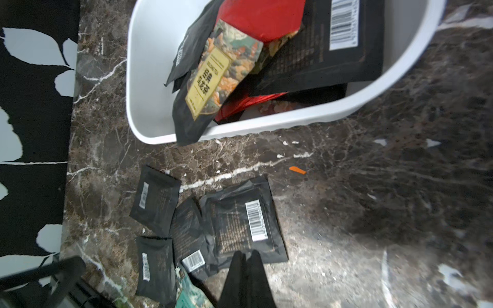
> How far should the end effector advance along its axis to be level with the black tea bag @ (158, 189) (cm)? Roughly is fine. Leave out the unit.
14
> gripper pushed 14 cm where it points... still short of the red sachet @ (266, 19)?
nope
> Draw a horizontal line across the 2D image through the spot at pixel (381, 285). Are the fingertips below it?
nope
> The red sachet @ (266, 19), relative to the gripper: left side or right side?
right
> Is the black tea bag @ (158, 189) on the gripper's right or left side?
left
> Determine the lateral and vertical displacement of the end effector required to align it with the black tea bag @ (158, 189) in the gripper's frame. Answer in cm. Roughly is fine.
left: 12; down: 6
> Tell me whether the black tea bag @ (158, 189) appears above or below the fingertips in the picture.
above
